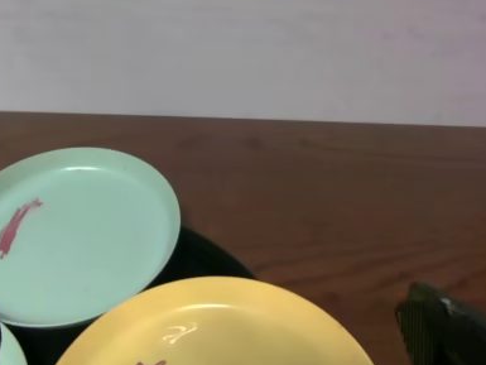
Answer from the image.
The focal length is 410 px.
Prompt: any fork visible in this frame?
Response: No, there's no fork in view.

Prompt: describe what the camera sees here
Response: A mint green plate and a yellow plate sit over a dark round object on a brown wood surface, with a pale wall behind and a dark ridged gripper part at the lower right.

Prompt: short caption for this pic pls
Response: Pastel plates on brown wood

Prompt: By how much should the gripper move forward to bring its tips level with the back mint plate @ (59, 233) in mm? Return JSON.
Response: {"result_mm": 214}

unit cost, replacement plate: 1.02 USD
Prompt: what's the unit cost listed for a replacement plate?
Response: The replacement plate is listed at 1.02 USD.

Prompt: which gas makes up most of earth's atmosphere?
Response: Nitrogen

